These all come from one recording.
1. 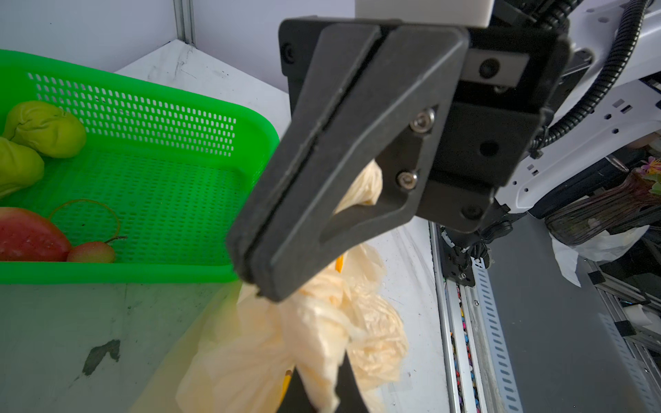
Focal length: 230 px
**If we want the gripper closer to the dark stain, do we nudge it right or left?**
Left.

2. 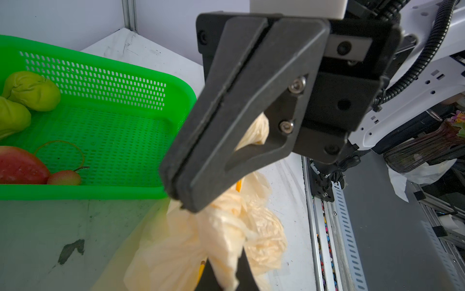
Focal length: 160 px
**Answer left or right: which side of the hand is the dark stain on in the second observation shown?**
Left.

